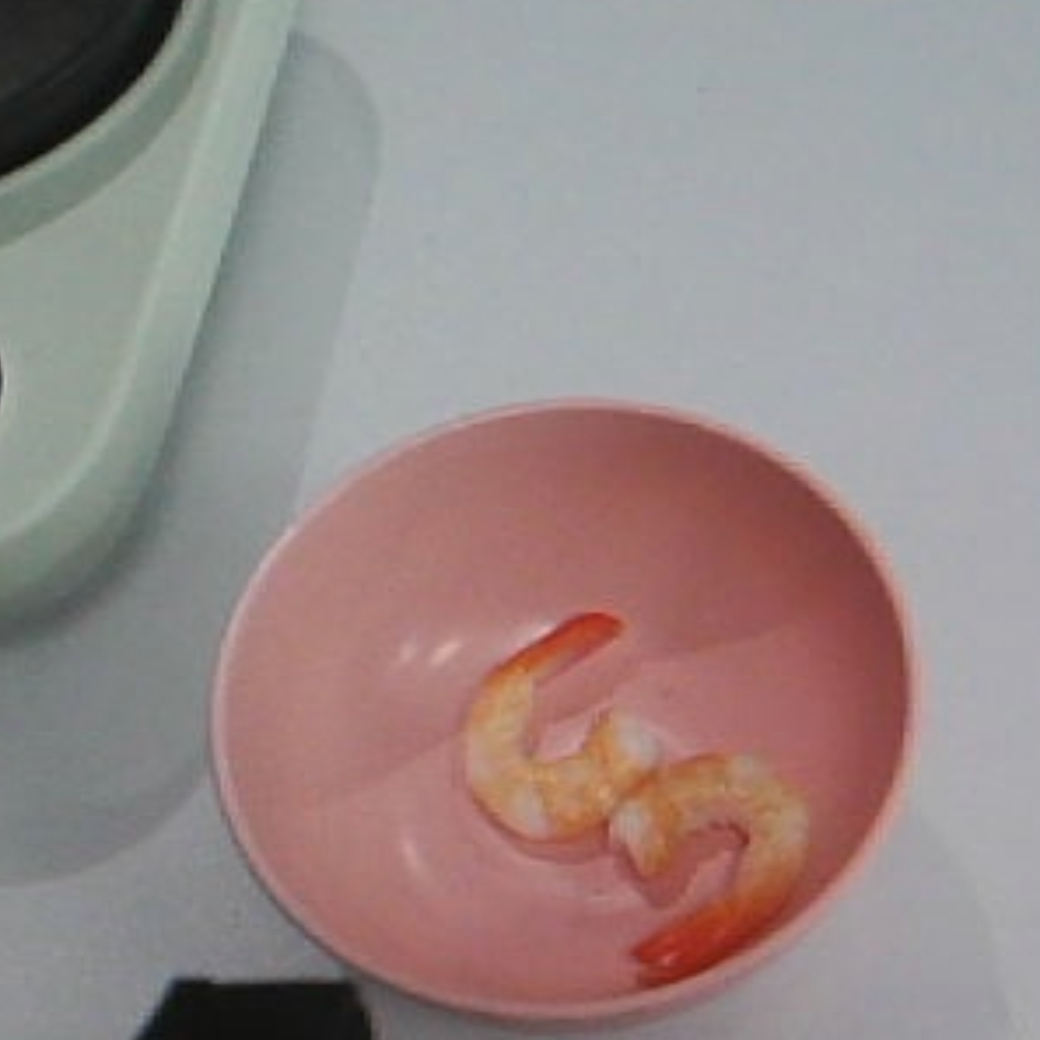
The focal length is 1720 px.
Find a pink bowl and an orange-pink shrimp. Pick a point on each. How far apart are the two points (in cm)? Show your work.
Pink bowl: pixel (516, 520), depth: about 37.5 cm
Orange-pink shrimp: pixel (537, 796), depth: about 37.0 cm
Offset in the image plane: about 6.0 cm
Depth offset = 37.5 - 37.0 = 0.5 cm
Straight-line distance = sqrt(offset in the image plane^2 + depth offset^2) = sqrt(6.0^2 + 0.5^2) = 6.0 cm
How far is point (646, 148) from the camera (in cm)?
48.7
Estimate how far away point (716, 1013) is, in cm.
36.1
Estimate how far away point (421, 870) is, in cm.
36.5
